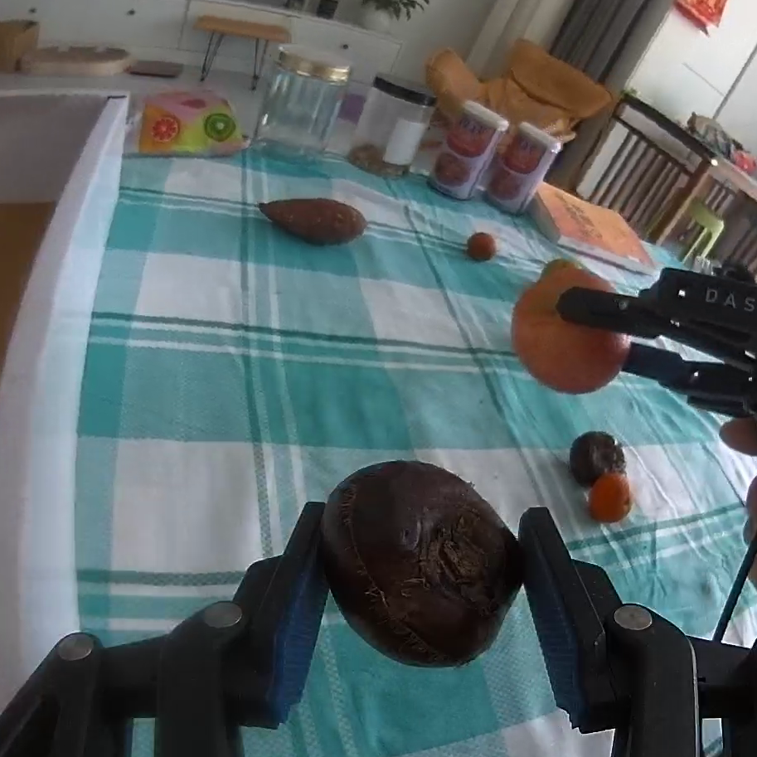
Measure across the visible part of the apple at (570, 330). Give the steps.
Physical span ≈ 6.7 cm
Opposite edges: (519, 297), (623, 364)
Span in the image = √((623 - 519)² + (364 - 297)²) = 124 px
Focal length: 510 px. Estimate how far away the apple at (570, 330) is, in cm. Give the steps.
Depth = focal length × physical span / span in the image = 510 × 6.7 / 124 = 27.6 cm
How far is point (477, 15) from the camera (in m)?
2.405
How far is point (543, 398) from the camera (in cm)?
41.1
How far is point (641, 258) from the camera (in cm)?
72.2
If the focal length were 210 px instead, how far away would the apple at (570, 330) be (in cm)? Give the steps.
Depth = focal length × physical span / span in the image = 210 × 6.7 / 124 = 11.3 cm
